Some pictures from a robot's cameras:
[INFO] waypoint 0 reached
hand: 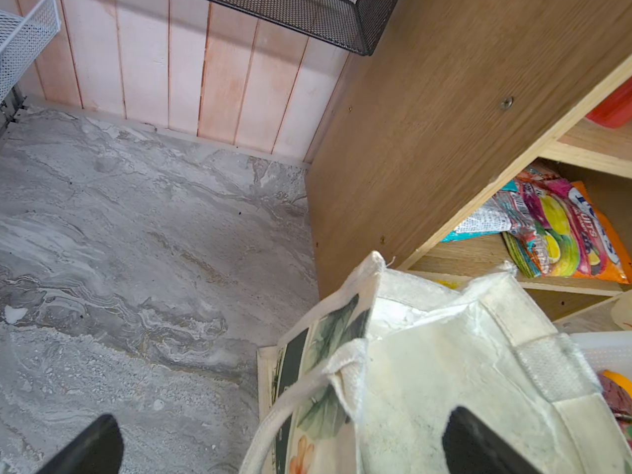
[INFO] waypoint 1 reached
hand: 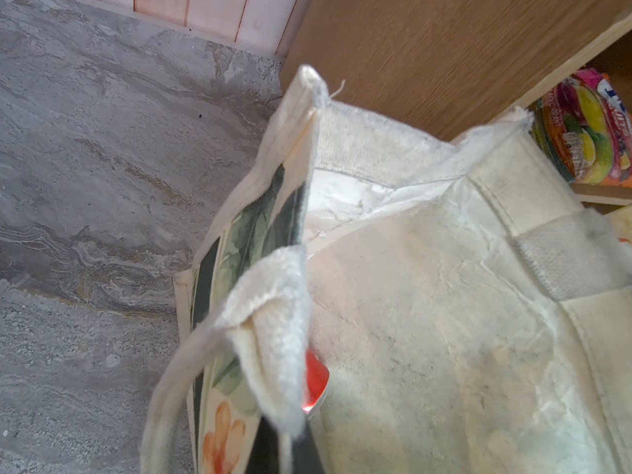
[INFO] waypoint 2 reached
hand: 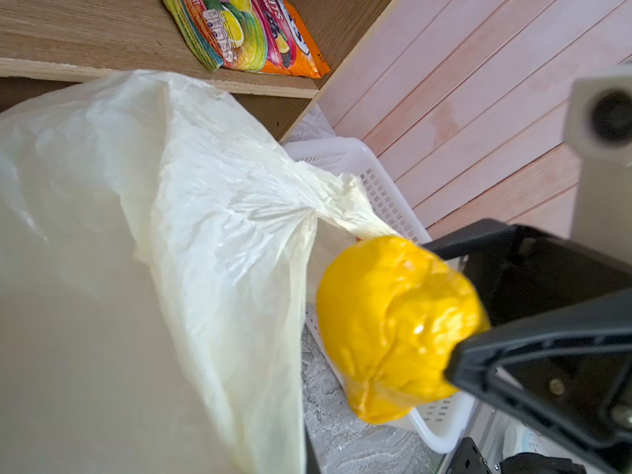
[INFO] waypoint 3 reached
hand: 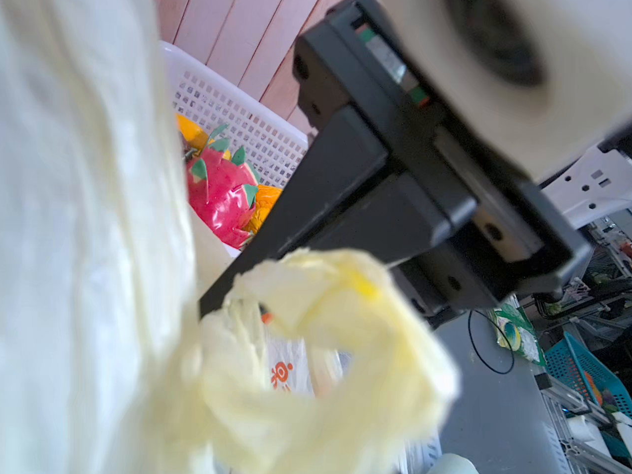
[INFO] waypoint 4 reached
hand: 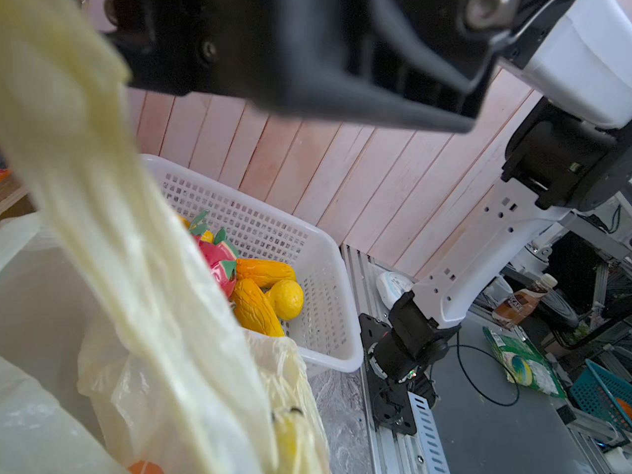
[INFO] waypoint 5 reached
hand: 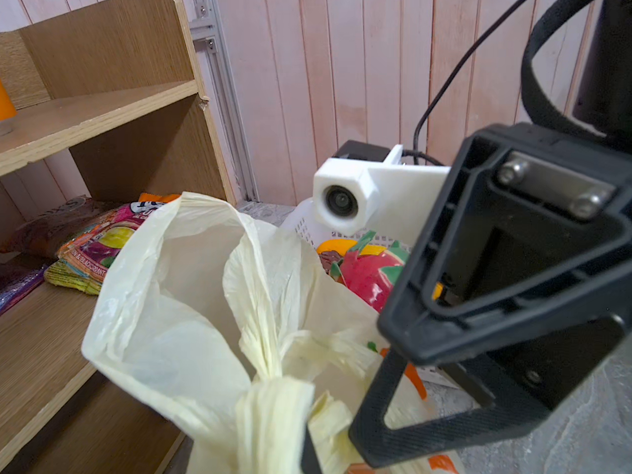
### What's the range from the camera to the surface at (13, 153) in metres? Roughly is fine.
approximately 0.19 m

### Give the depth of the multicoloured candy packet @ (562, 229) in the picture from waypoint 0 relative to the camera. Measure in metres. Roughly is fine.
approximately 0.40 m

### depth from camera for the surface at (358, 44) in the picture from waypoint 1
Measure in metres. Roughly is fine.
approximately 0.31 m

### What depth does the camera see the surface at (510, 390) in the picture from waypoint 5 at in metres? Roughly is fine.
approximately 0.15 m

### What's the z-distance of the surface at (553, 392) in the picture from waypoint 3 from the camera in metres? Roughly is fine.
approximately 0.79 m

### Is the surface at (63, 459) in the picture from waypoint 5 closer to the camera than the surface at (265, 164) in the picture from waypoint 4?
yes

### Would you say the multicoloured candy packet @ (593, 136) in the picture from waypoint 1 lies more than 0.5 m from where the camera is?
no

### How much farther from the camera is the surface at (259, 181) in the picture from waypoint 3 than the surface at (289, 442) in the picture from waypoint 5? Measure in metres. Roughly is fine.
0.42 m

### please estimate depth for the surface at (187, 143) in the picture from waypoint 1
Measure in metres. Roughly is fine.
approximately 0.36 m

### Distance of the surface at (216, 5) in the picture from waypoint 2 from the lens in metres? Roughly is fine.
approximately 0.26 m

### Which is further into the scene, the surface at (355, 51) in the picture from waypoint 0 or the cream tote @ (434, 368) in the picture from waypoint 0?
the surface at (355, 51) in the picture from waypoint 0

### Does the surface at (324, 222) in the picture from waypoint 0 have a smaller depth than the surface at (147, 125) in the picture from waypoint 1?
no

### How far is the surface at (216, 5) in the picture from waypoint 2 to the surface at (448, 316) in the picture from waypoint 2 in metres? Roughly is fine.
approximately 0.27 m

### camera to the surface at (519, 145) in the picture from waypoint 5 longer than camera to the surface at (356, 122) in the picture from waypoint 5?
no

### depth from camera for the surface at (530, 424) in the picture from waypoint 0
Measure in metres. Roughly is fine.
approximately 0.25 m

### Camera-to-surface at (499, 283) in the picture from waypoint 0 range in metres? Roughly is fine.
approximately 0.25 m

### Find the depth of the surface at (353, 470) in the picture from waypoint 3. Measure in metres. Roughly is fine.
approximately 0.06 m

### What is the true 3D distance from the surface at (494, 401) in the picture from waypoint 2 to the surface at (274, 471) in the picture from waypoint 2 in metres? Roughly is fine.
approximately 0.10 m

